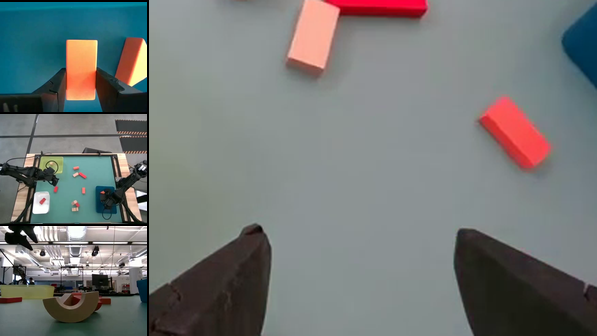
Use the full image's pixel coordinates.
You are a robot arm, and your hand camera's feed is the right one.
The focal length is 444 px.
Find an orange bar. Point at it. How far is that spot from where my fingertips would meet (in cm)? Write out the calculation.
Where the fingertips would meet: at (365, 246), depth ≈ 11.0 cm
Orange bar: at (512, 133), depth ≈ 37.4 cm
Forward = object depth − fingertip depth = 37.4 − 11.0 = 26.4 cm
Right of the fingertips ≈ 14.9 cm
Down from the fingertips ≈ -5.0 cm
Total distance = √(forward² + right² + down²) = √(26.4² + 14.9² + (-5.0)²) = 30.7 cm
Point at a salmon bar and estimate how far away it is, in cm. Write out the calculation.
Position in the image: (313, 32)
Edge pixels: (295, 29), (332, 40)
Size in the image = √((332 − 295)² + (40 − 29)²) = 39 px
Physical size ≈ 3.0 cm
Distance from the camera = focal length × physical size ÷ size in the image = 444 × 3.0 ÷ 39 = 34.2 cm
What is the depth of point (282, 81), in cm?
34.7
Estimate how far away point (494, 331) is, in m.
0.087
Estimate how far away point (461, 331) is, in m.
0.328
